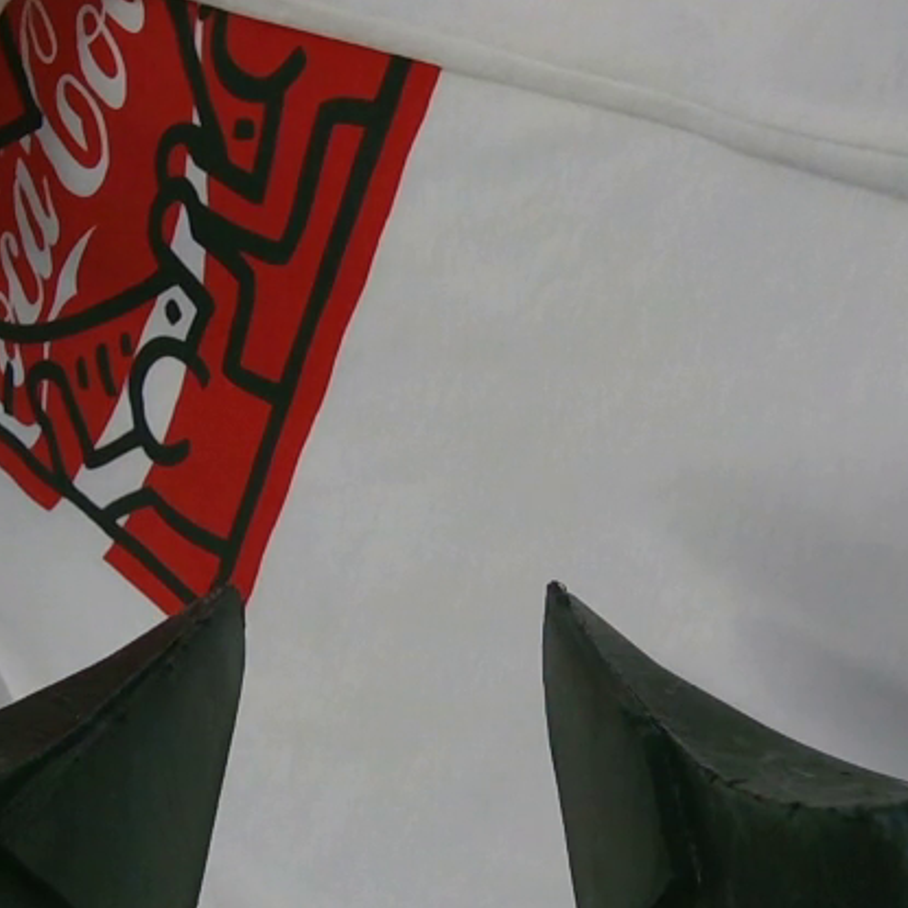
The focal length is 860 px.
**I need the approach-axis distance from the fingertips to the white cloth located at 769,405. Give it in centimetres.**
5.6

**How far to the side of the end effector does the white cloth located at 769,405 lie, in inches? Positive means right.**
3.2

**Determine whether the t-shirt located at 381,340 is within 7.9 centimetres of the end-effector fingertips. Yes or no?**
no

